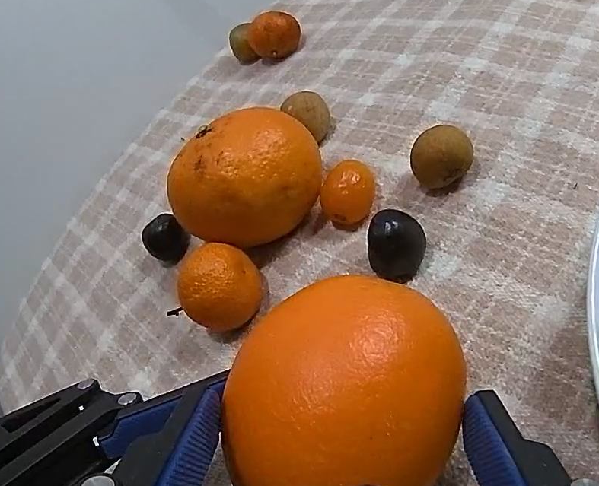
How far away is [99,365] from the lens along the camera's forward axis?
0.236 meters

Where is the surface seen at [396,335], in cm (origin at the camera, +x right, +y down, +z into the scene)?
(2.2, 2.1, 10.5)

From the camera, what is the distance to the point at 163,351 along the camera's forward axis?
0.714 feet

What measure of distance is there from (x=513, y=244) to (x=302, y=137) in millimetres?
102

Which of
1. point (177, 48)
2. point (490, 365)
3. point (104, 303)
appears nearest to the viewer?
point (490, 365)

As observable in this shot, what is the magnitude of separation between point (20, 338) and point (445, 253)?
0.998ft

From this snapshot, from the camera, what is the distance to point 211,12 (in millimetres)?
395

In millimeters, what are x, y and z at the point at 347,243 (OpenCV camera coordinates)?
(21, 0, 201)

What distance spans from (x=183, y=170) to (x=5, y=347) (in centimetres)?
24.1

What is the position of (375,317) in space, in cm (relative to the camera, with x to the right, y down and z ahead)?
(1.8, 1.7, 10.8)

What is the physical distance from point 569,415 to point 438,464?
48mm

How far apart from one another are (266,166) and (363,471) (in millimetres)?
130

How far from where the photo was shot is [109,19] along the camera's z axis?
33.7cm

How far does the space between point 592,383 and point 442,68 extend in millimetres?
184

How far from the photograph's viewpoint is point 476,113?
0.684ft

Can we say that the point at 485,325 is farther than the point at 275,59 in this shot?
No

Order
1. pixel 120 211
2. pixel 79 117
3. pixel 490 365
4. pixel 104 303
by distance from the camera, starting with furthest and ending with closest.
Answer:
pixel 79 117
pixel 120 211
pixel 104 303
pixel 490 365

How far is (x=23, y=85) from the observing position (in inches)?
12.09

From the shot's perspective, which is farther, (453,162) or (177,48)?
(177,48)

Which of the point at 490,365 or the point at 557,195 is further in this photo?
the point at 557,195

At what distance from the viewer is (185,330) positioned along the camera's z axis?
21.9 centimetres

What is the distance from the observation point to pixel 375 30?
29.6 centimetres

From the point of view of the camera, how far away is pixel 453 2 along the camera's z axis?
0.903ft
